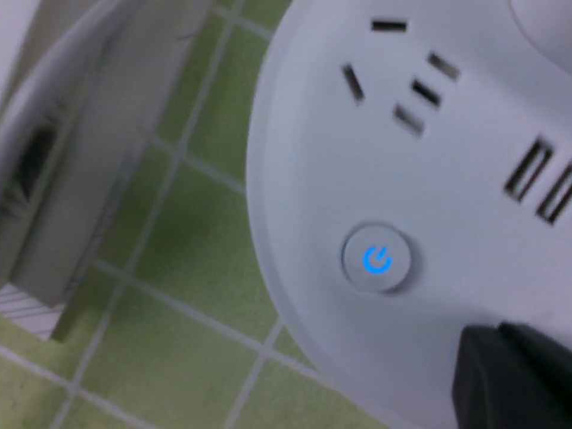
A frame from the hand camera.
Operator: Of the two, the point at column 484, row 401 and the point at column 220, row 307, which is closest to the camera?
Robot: The point at column 484, row 401
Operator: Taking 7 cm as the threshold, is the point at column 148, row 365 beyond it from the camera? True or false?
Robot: True
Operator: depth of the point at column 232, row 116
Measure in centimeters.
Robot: ~15.3 cm
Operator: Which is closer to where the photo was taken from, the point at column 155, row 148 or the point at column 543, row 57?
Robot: The point at column 543, row 57
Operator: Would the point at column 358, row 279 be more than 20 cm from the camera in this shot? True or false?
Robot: False
